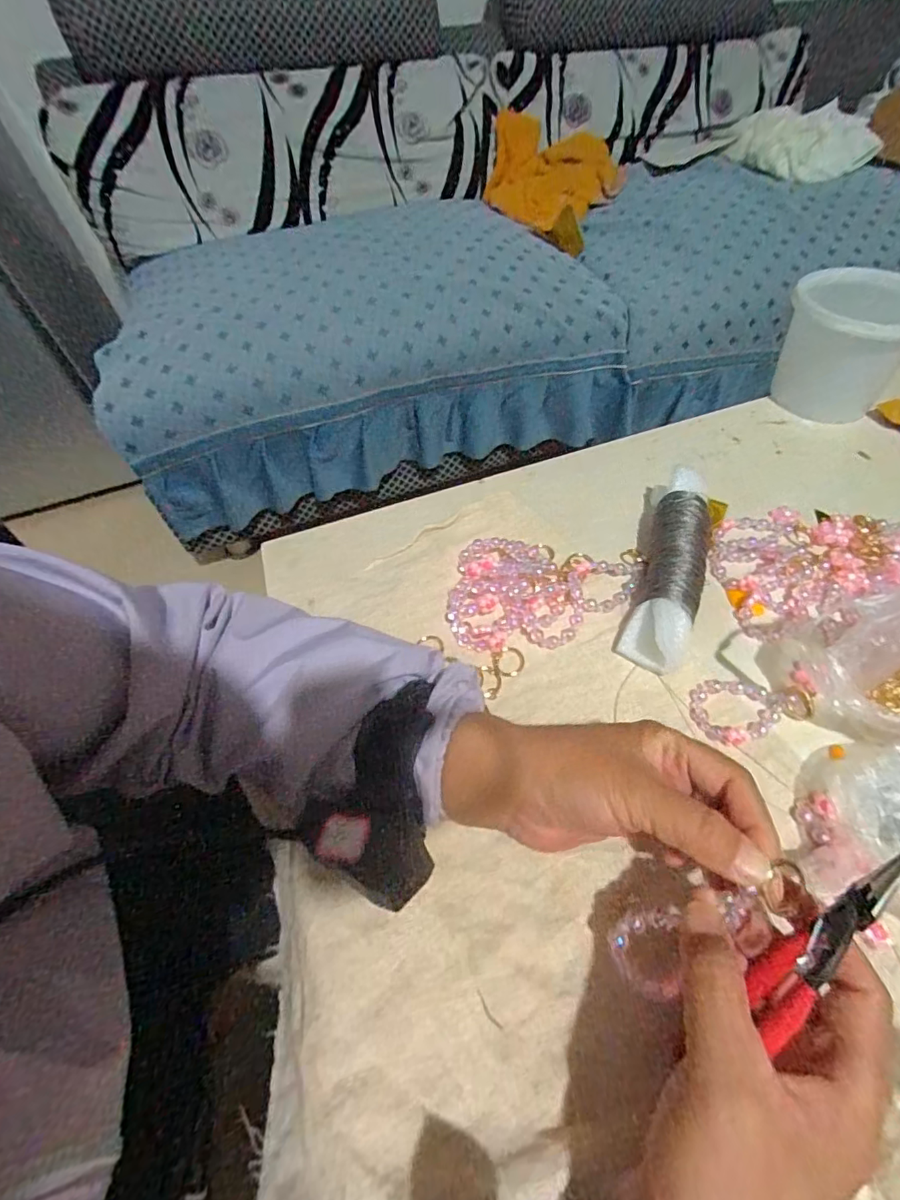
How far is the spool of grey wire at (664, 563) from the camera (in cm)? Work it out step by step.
Edges: (693, 472), (643, 669)
True size ≈ 16.1 cm
Apparent size = √((693 - 643)² + (669 - 472)²) = 203 px
Focal length ≈ 510 px
Distance from the camera = focal length · true size / apparent size = 510 · 16.1 / 203 = 40.4 cm
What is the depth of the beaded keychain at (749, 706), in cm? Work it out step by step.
Edges: (688, 714), (794, 714)
True size ≈ 7.1 cm
Apparent size = 794 - 688 = 106 px
Distance from the camera = focal length · true size / apparent size = 510 · 7.1 / 106 = 34.2 cm
